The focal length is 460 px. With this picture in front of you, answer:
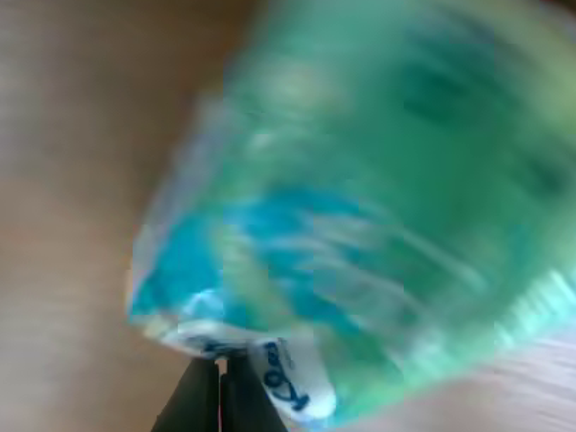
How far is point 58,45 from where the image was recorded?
8.3 cm

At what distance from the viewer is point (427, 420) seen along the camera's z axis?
0.126 m

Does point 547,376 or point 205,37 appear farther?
point 547,376

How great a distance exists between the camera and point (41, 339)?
5.23 inches

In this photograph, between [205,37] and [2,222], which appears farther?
[2,222]

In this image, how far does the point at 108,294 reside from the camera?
0.392ft

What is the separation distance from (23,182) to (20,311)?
4.8 centimetres

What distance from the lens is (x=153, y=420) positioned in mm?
149

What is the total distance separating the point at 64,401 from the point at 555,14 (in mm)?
169

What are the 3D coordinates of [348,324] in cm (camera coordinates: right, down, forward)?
(1.3, 2.4, 10.8)

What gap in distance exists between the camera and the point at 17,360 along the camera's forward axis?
5.59 inches

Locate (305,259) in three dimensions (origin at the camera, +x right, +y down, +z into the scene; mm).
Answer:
(3, 9, 102)

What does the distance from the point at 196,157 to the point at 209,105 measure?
1.2cm

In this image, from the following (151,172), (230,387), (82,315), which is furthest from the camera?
(82,315)

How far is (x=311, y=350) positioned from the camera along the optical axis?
4.19 inches

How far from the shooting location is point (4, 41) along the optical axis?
0.277ft

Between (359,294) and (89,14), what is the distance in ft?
0.262

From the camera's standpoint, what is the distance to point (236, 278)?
0.100 metres

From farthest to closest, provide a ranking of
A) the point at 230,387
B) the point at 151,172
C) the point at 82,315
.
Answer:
the point at 82,315, the point at 151,172, the point at 230,387

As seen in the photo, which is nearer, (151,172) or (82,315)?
(151,172)

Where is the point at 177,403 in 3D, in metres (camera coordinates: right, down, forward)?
(-0.017, 0.029, 0.069)

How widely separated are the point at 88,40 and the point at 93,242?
49 mm

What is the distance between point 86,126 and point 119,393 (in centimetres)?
9.1
